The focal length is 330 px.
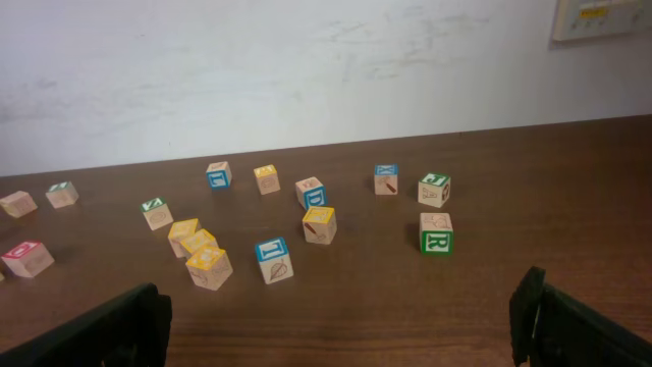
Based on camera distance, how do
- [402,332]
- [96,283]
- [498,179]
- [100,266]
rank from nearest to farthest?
[402,332] → [96,283] → [100,266] → [498,179]

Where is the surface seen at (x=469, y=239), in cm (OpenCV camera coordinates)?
(15.8, 6.1, 35.7)

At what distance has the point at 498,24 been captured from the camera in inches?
20.50

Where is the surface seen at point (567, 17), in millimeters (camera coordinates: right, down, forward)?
(378, -254, 505)

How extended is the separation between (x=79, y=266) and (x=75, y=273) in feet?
0.041

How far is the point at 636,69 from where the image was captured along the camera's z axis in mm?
546

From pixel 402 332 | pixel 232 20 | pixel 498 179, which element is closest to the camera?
pixel 402 332

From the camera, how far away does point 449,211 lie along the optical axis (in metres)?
0.403

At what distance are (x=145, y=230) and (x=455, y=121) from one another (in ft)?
1.768

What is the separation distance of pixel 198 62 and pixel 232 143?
0.155m

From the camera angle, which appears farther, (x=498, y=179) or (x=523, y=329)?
(x=498, y=179)

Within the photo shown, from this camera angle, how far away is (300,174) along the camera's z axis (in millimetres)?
537

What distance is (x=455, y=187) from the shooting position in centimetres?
45.0

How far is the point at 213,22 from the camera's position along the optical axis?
0.535 meters

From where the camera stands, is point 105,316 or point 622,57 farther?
point 622,57

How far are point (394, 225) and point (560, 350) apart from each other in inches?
12.54

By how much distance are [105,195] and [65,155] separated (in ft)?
0.664

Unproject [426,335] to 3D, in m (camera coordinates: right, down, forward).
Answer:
(0.083, 0.123, 0.263)

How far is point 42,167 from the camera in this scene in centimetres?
68.8

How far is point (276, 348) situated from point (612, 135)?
60.3 cm

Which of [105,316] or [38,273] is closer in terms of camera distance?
[105,316]

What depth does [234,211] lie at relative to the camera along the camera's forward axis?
464mm

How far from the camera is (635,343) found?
0.199 feet
